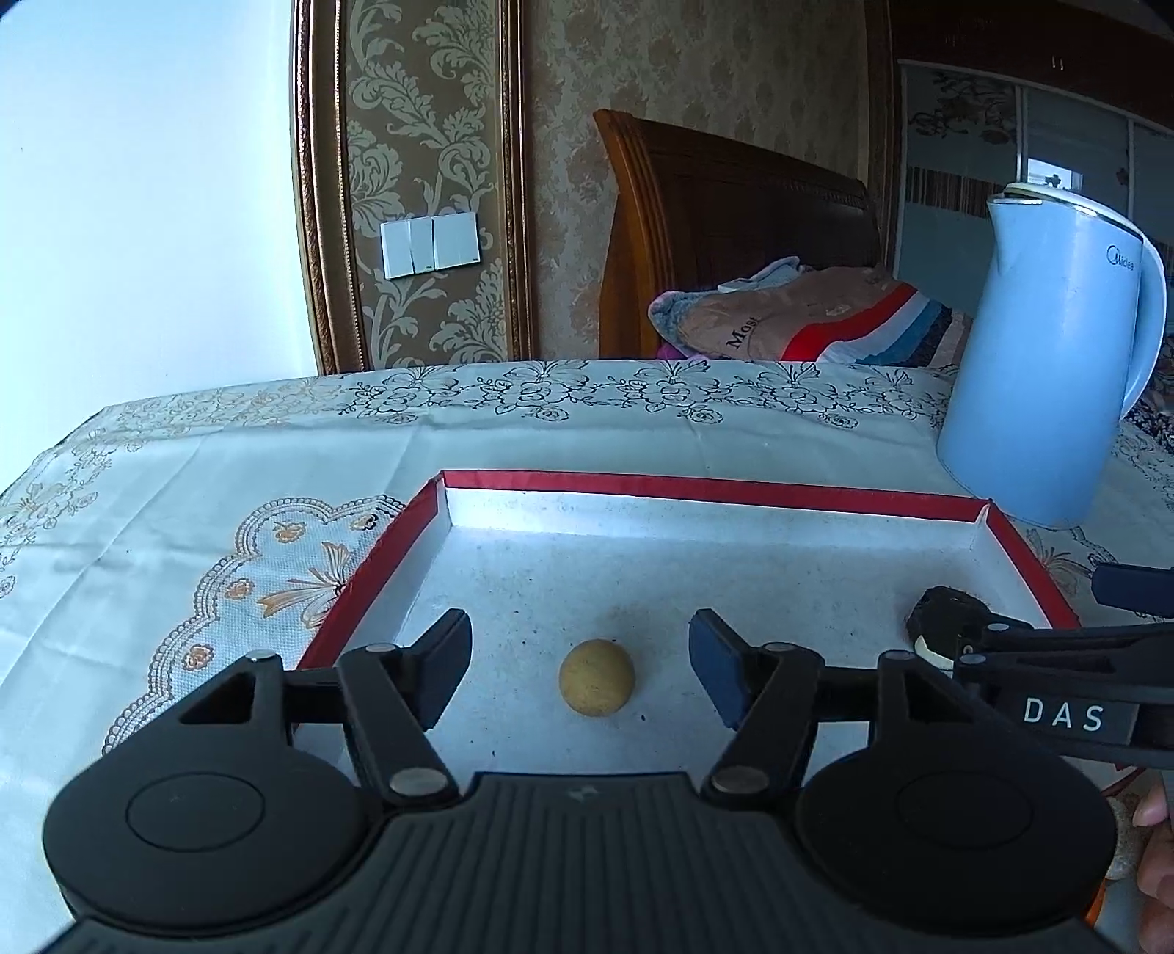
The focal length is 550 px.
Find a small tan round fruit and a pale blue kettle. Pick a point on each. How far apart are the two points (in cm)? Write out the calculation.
Small tan round fruit: pixel (596, 677), depth: about 18.6 cm
Pale blue kettle: pixel (1049, 435), depth: about 27.1 cm
Gap across the image: about 33.0 cm
Depth gap = 27.1 - 18.6 = 8.5 cm
Distance = sqrt(gap across the image^2 + depth gap^2) = sqrt(33.0^2 + 8.5^2) = 34.1 cm
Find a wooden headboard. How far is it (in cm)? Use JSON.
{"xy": [706, 210], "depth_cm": 116.2}
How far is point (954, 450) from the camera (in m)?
0.346
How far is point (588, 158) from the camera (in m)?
1.001
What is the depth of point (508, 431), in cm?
39.7
